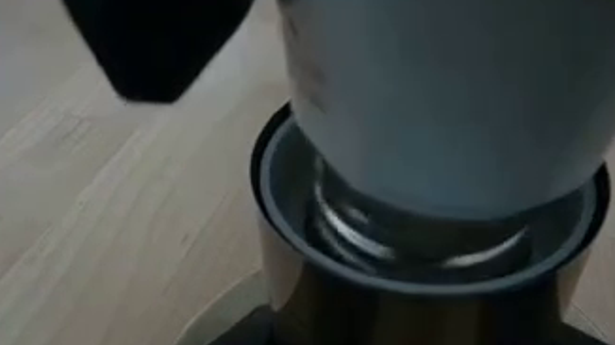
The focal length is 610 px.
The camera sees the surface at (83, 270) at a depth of 169 mm.
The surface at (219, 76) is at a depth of 247 mm.
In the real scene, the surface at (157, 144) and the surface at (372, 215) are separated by 158 mm, point to point.
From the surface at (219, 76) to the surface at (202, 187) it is 68 mm.
